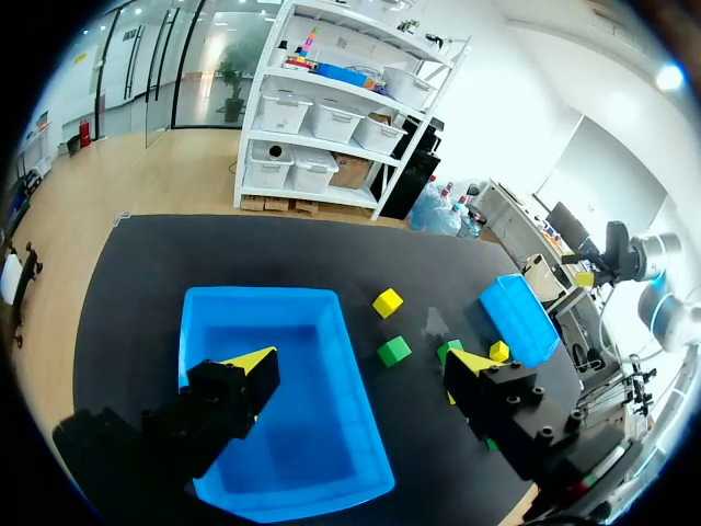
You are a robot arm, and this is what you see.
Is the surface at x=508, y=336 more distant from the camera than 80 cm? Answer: Nope.
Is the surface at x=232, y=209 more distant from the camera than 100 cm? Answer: Yep.
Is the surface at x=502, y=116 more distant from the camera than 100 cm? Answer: Yep.
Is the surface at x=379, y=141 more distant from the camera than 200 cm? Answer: Nope.
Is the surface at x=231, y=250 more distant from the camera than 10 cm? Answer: Yep.
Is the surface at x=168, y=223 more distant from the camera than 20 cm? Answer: Yep.
